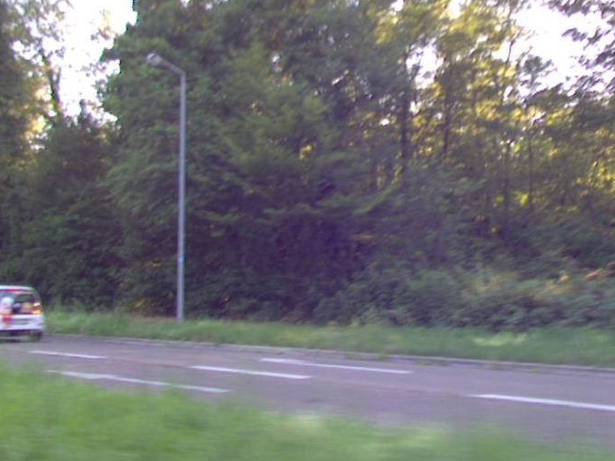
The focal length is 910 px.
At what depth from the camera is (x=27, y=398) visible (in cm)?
898

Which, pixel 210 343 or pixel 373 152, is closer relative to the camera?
pixel 210 343

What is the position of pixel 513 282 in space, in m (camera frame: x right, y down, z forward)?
(5.96, 1.45, 25.72)

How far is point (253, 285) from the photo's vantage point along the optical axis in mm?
28710

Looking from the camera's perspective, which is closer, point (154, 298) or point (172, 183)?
point (172, 183)

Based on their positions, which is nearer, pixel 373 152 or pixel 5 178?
pixel 373 152

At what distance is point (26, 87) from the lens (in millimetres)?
43176

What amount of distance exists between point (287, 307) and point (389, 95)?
739cm

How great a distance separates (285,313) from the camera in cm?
2871

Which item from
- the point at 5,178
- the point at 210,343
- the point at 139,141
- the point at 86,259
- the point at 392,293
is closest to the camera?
the point at 210,343

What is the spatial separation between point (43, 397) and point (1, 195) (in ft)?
113

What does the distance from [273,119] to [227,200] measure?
2.77 m

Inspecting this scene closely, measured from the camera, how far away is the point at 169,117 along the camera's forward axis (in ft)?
94.7

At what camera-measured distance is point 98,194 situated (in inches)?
1401

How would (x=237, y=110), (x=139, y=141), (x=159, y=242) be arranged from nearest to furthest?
(x=139, y=141), (x=237, y=110), (x=159, y=242)

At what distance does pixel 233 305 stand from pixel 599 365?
16.8 meters

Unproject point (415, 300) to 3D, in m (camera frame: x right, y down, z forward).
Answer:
(2.90, 1.82, 24.11)

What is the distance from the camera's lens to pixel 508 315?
21.9m

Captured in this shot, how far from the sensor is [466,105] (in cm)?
3813

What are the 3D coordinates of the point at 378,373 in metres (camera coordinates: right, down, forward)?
(1.26, 2.41, 15.63)

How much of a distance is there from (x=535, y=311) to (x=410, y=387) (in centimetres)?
977

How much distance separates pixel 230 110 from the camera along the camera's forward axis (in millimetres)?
28534

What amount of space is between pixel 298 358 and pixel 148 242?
14.6 meters
